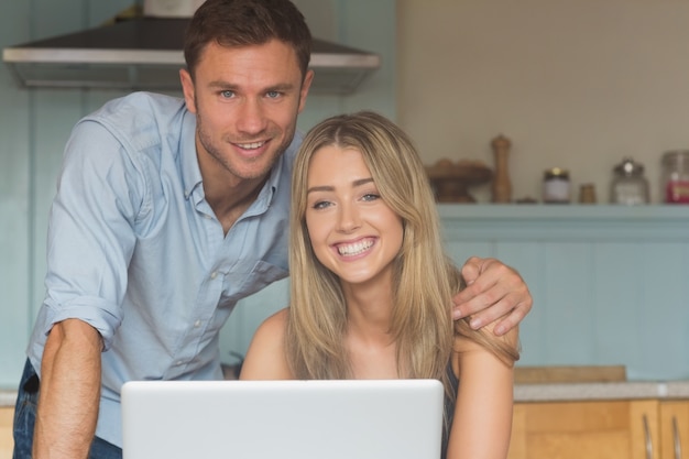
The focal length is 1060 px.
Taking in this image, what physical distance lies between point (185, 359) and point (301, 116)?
4.52 ft

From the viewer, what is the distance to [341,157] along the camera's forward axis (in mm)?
1821

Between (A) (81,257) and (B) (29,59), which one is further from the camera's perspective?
(B) (29,59)

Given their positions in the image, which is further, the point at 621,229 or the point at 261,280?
the point at 621,229

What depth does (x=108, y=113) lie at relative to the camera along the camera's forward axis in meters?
1.80

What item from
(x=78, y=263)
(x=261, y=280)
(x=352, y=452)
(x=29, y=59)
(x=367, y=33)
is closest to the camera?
(x=352, y=452)

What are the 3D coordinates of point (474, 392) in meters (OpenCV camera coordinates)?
(0.21, 0.27, 1.73)

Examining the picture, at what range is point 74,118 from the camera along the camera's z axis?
3.27 m

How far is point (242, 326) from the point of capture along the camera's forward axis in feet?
10.8

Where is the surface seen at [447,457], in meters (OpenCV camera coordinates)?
(0.16, 0.36, 1.69)

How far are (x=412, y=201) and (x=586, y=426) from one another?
1.42 m

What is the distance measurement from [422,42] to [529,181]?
0.61 meters

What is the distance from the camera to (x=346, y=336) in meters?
1.97

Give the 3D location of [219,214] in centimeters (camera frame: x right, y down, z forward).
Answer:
(-24, -3, 201)

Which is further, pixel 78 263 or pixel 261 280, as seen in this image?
pixel 261 280

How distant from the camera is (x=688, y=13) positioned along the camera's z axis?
379 centimetres

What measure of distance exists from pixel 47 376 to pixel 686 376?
2752 mm

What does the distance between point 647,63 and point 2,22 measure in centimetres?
218

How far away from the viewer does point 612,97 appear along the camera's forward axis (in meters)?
3.74

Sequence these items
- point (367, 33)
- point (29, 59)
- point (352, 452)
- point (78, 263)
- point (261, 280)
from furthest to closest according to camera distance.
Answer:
1. point (367, 33)
2. point (29, 59)
3. point (261, 280)
4. point (78, 263)
5. point (352, 452)

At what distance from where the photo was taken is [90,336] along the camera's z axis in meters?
1.43

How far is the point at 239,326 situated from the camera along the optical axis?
329 centimetres

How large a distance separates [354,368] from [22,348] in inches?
65.1
